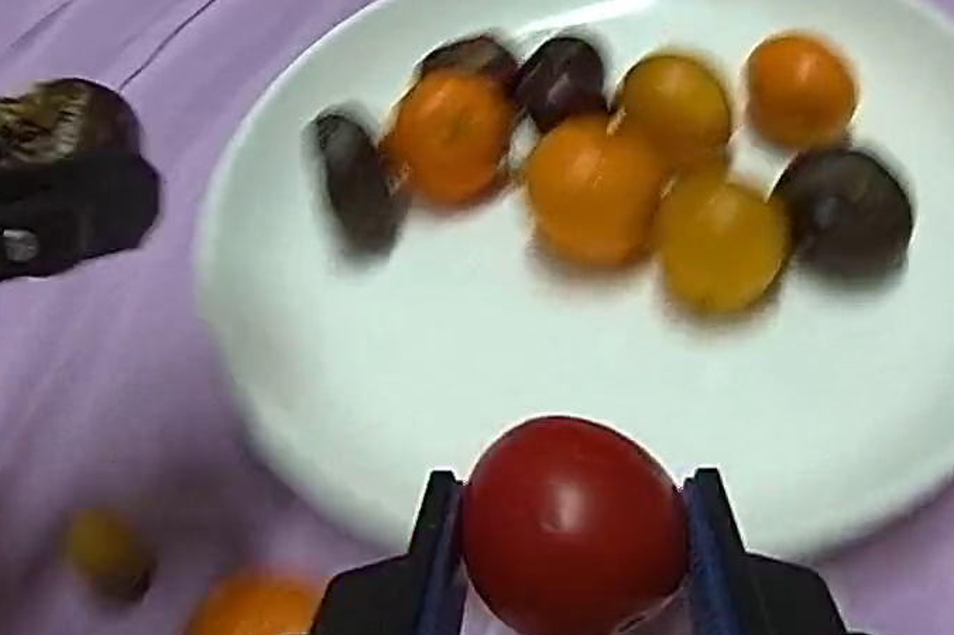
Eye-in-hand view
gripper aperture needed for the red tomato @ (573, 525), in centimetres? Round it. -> 3 centimetres wide.
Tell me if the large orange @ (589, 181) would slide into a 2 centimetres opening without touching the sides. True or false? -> False.
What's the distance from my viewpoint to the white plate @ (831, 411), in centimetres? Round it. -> Around 21 centimetres.
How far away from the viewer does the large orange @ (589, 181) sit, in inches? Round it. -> Somewhere near 9 inches.
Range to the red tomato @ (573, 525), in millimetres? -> Roughly 102 millimetres from the viewpoint.
